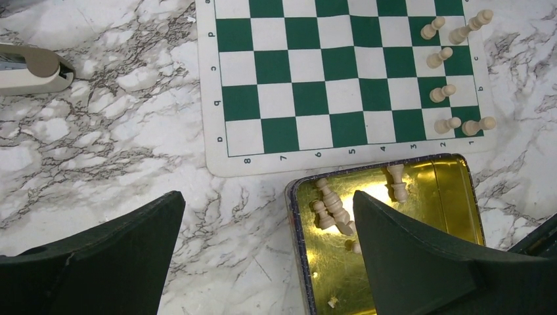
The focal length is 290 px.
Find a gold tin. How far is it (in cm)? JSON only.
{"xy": [441, 205], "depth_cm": 31.1}
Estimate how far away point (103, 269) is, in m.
0.080
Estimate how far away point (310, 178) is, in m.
0.244
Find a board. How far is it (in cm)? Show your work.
Location: (320, 80)
Edge pixels: (201, 89), (486, 68)
Apparent span = √((486 − 201)² + (89 − 68)²) = 286 px
Physical span ≈ 33.4 cm
Depth = focal length × physical span / apparent span = 290 × 33.4 / 286 = 33.9 cm
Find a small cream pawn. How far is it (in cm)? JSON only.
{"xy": [439, 93], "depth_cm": 31.7}
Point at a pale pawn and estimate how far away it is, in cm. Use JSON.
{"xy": [445, 125], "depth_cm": 31.1}
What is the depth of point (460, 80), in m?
0.333
